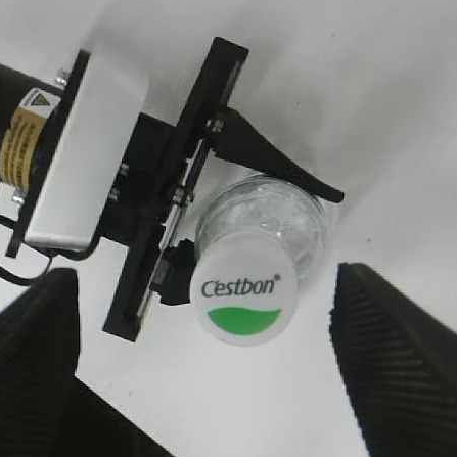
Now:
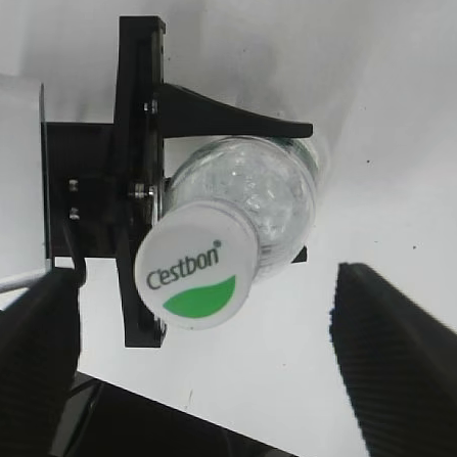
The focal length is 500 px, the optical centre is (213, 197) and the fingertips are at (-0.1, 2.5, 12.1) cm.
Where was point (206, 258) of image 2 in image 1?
[262, 286]
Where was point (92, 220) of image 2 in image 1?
[130, 207]
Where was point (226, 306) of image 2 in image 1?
[263, 332]
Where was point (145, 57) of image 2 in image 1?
[222, 80]
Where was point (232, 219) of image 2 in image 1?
[288, 259]
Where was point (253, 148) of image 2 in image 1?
[295, 196]
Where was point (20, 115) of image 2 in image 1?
[125, 98]
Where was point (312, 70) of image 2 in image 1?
[348, 142]
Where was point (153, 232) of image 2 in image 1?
[222, 247]
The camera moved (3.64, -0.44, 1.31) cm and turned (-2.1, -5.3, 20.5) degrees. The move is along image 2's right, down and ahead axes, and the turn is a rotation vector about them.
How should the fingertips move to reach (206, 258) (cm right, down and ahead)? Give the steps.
Match in image 1: (262, 286)
Lens distortion: small
Without the rotation = (262, 286) rotated by (2.1, 5.3, -20.5) degrees = (333, 238)
Parallax in x = 333 - 206 = 127 px
Pixels from centre = 333 - 213 = 120 px
Depth = (focal length * move right - pixels from centre * move ahead) / parallax = (500 * 3.64 - 120 * 1.31) / 127 = (1820 - 157.2) / 127 = 1662.8 / 127 = 13.1 cm
Right of the camera = (x - centre x) * depth / focal length = (206 - 213) * 13.1 / 500 = -0.2 cm
Down from the camera = (y - centre y) * depth / focal length = (258 - 197) * 13.1 / 500 = 1.6 cm
From the fingertips = (right, down, depth) - fingertips = (-0.2, 1.6, 13.1) - (-0.1, 2.5, 12.1) = (-0.1, -0.9, 1.0) cm
Between the fingers? maybe
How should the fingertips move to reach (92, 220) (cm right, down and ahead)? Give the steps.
Match in image 1: (130, 207)
Lens distortion: small
Without the rotation = (130, 207) rotated by (2.1, 5.3, -20.5) degrees = (181, 209)
Parallax in x = 181 - 92 = 89 px
Pixels from centre = 181 - 213 = -32 px
Depth = (focal length * move right - pixels from centre * move ahead) / parallax = (500 * 3.64 - (-32) * 1.31) / 89 = (1820 - (-41.92)) / 89 = 1861.92 / 89 = 20.9 cm
Right of the camera = (x - centre x) * depth / focal length = (92 - 213) * 20.9 / 500 = -5.1 cm
Down from the camera = (y - centre y) * depth / focal length = (220 - 197) * 20.9 / 500 = 1.0 cm
From the fingertips = (right, down, depth) - fingertips = (-5.1, 1.0, 20.9) - (-0.1, 2.5, 12.1) = (-5.0, -1.5, 8.8) cm
Between the fingers? no
